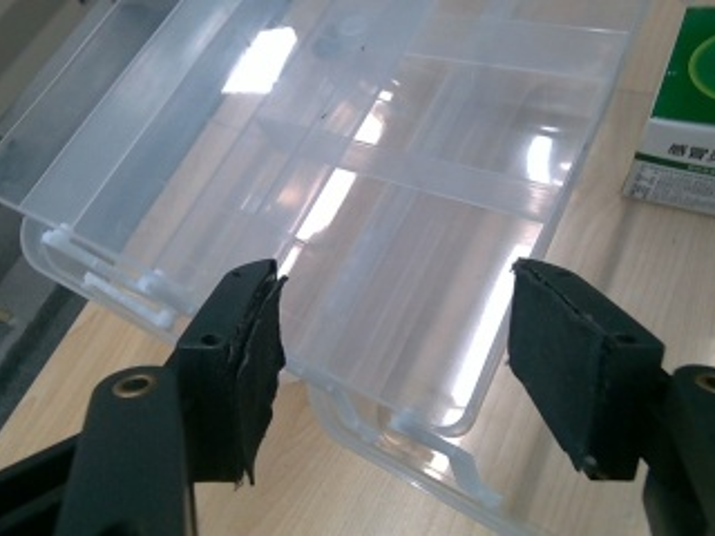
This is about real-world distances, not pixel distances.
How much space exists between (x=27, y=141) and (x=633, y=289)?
34.1 centimetres

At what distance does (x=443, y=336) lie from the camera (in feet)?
1.043

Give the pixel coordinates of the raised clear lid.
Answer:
(320, 144)

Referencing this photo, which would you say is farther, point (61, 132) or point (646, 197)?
point (646, 197)

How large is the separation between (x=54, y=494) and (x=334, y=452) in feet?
0.877

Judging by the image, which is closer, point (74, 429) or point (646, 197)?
point (646, 197)

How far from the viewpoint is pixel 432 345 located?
1.043 feet

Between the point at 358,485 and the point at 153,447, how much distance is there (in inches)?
10.68

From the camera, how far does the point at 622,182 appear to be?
33.2 centimetres

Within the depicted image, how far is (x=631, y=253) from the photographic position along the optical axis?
1.019ft

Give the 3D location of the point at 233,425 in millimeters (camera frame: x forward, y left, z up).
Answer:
(74, 19, -24)

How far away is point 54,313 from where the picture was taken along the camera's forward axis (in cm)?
127.3

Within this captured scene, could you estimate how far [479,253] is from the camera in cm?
33.3

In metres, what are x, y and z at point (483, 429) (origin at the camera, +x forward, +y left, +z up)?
(0.292, -0.076, -0.097)

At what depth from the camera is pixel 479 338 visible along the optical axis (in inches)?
12.23

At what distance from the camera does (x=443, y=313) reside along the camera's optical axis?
1.062 feet

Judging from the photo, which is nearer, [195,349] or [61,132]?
[195,349]

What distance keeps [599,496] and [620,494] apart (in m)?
0.010
